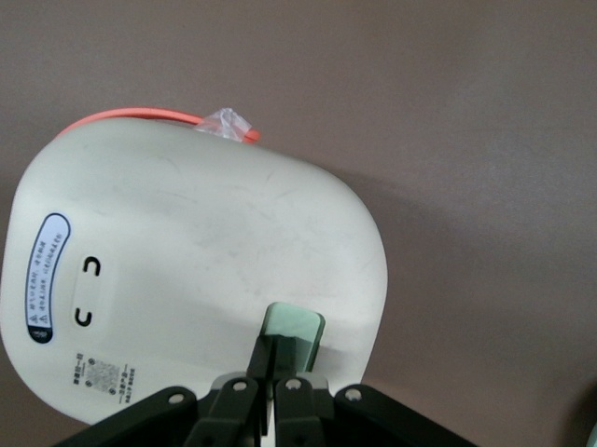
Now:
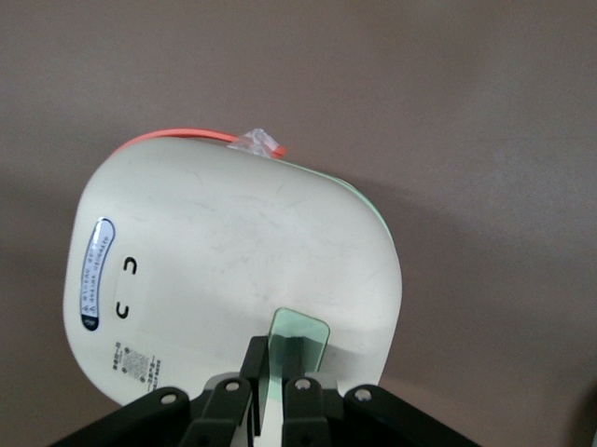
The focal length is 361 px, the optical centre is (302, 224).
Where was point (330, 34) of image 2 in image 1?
[312, 12]
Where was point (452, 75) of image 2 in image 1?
[444, 59]
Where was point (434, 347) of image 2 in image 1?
[422, 351]
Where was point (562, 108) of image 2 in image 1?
[558, 96]
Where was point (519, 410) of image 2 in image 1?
[510, 415]
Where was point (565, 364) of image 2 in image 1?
[558, 367]
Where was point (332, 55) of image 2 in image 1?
[314, 35]
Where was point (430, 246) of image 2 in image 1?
[419, 243]
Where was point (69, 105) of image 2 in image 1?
[22, 86]
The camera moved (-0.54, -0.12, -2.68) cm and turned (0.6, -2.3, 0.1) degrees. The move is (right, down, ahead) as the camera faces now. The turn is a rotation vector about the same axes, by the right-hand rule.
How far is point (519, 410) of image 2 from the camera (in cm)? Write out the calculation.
Match in image 1: (510, 415)
Lens distortion: small
With the camera's turn undone = (510, 415) rotated by (-0.6, 2.3, -0.1) degrees = (531, 424)
Disparity in y = 424 − 410 = 14 px
Pixels from centre = 424 − 224 = 200 px
Depth = (focal length × move down − pixels from centre × move ahead) ÷ disparity = (361 × (-0.12) − 200 × (-2.68)) ÷ 14 = (-43.32 − (-536)) ÷ 14 = 492.68 ÷ 14 = 35.2 cm
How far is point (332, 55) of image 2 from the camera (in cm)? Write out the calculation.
Match in image 1: (314, 35)
Lens distortion: small
With the camera's turn undone = (314, 35) rotated by (-0.6, 2.3, -0.1) degrees = (328, 39)
Disparity in y = 39 − 55 = -16 px
Pixels from centre = 39 − 224 = -185 px
Depth = (focal length × move down − pixels from centre × move ahead) ÷ disparity = (361 × (-0.12) − (-185) × (-2.68)) ÷ (-16) = (-43.32 − 495.8) ÷ (-16) = -539.12 ÷ (-16) = 33.7 cm
